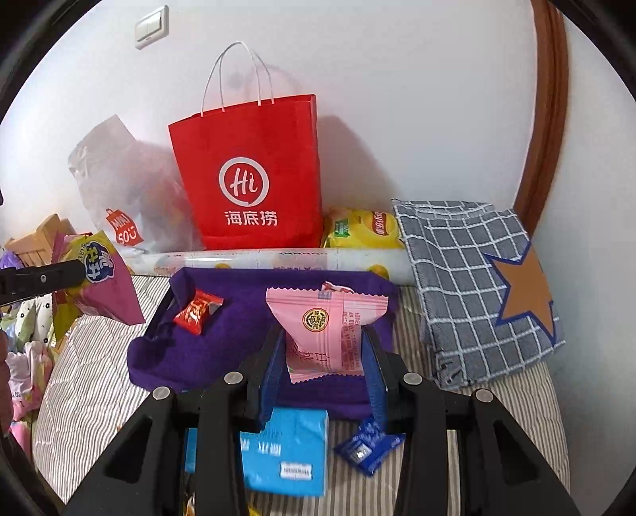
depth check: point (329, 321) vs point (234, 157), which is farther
That would be point (234, 157).
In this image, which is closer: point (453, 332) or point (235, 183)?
It looks like point (453, 332) is nearer.
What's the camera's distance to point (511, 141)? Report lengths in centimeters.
Point (511, 141) sits about 34.1 centimeters away.
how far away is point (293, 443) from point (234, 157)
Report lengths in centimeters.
Somewhere around 35.7 centimeters.
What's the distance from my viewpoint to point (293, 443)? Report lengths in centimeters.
Around 17.0 centimeters.
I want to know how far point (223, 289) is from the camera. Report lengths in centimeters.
The camera is 37.6 centimeters from point (223, 289).
